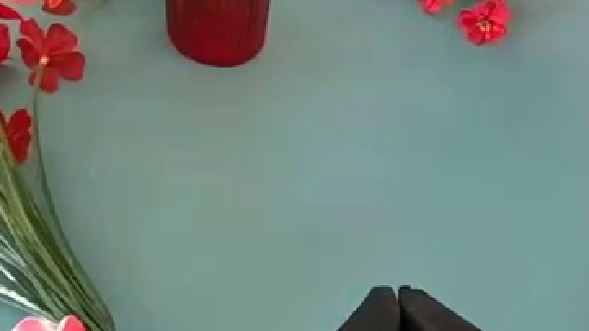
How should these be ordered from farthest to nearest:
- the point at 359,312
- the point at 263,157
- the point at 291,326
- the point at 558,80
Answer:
the point at 558,80 → the point at 263,157 → the point at 291,326 → the point at 359,312

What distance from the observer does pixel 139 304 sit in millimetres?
240

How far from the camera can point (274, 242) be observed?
10.49 inches

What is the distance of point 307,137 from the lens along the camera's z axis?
0.307 meters

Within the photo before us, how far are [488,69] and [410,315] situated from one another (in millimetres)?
315

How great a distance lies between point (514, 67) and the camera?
14.57 inches

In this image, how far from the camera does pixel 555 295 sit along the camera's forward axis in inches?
10.65

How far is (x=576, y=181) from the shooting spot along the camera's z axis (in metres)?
0.319

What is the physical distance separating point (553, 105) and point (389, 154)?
137 millimetres

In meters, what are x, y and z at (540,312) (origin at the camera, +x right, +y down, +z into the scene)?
(0.131, 0.078, 0.264)

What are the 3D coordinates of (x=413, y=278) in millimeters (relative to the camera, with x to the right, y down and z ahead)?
(62, 58, 265)

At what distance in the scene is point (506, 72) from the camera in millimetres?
365

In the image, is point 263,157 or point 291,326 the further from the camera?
point 263,157

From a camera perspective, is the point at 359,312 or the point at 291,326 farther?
the point at 291,326

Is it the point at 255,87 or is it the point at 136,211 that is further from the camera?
the point at 255,87

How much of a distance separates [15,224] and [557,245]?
0.276 m

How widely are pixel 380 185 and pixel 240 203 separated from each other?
0.259 ft

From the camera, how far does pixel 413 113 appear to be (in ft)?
1.082

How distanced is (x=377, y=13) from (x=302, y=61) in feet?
0.251

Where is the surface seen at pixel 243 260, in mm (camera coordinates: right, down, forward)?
(-24, 46, 259)

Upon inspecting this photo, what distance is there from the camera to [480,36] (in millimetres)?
378

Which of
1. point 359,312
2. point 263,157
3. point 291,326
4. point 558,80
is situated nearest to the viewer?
point 359,312

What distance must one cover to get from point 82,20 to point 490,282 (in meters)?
0.277
